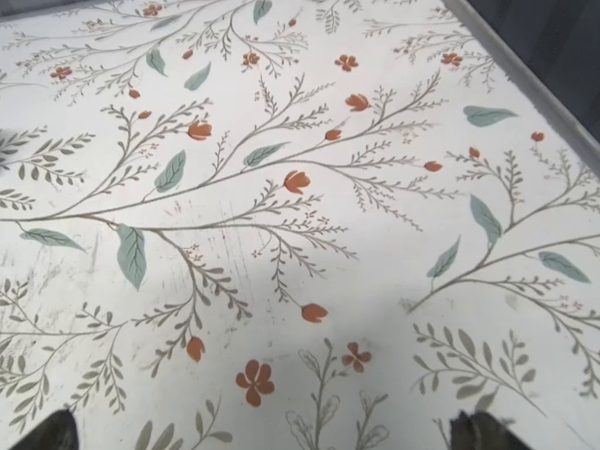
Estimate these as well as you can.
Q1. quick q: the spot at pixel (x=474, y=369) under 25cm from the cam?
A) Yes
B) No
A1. A

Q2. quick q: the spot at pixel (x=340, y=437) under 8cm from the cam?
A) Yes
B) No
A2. B

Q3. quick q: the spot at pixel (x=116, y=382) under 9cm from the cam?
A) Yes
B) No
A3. B

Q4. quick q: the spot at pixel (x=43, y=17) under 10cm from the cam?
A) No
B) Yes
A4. A

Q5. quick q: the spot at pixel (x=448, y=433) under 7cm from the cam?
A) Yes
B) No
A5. B

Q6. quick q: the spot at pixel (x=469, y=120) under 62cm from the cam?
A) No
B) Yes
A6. B

